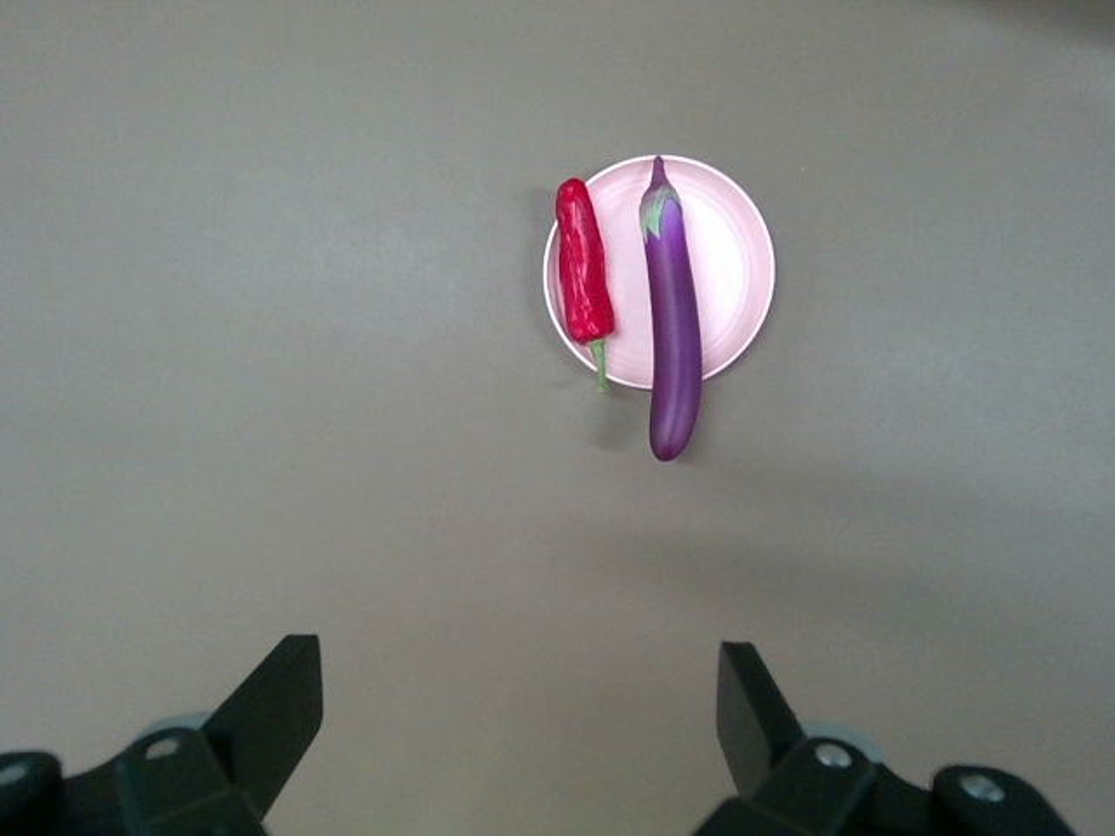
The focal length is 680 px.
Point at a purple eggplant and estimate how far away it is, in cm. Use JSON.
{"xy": [675, 387], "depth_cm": 55.0}
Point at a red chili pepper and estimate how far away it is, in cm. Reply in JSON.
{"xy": [589, 321], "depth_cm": 56.6}
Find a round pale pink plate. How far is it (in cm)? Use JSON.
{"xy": [725, 230], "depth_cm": 59.0}
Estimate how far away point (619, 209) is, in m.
0.592
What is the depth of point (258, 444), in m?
0.635
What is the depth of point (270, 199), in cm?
61.2
